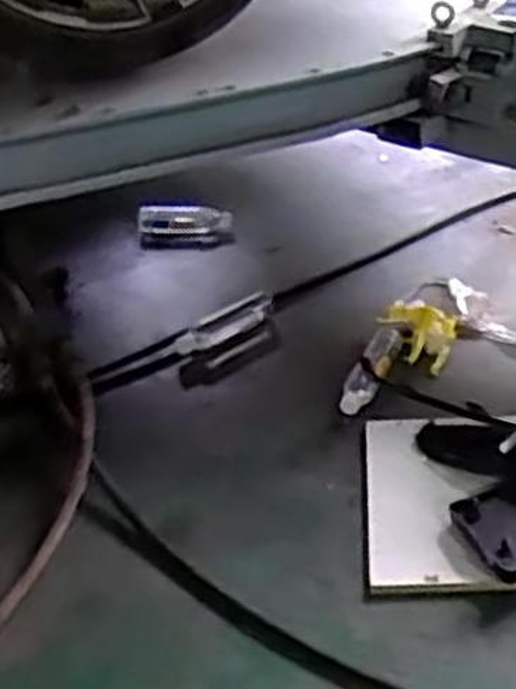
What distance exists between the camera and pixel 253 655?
1283 mm

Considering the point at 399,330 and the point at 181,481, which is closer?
the point at 181,481

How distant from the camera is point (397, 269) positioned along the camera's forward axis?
6.715 ft

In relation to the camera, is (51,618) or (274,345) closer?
(51,618)

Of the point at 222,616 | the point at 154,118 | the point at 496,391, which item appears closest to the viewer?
the point at 222,616

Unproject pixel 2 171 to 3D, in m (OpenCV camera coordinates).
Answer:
(-0.395, -0.272, 1.535)

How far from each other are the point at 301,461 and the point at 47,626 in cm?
43.6

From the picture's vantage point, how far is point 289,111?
156.8cm

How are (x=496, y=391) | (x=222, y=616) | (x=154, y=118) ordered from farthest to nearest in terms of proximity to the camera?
(x=496, y=391) > (x=154, y=118) > (x=222, y=616)

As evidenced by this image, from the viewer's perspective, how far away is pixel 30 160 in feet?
5.092

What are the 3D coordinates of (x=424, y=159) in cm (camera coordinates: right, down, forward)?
(43.5, -48.3, 244.9)

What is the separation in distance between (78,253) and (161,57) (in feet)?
2.203

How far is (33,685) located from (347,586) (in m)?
0.411

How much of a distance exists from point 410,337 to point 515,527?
47.0 cm

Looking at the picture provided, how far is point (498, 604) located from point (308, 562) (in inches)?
10.64

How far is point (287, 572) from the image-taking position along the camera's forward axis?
1404 mm

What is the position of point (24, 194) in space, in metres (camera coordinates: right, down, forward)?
(-0.348, -0.229, 1.485)

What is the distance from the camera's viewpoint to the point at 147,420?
1.724 m

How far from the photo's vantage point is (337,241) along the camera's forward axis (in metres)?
2.398

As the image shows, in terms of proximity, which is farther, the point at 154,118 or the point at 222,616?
the point at 154,118

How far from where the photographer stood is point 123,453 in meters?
1.664

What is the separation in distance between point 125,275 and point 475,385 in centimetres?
84.7

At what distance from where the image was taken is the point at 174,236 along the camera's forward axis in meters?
2.250
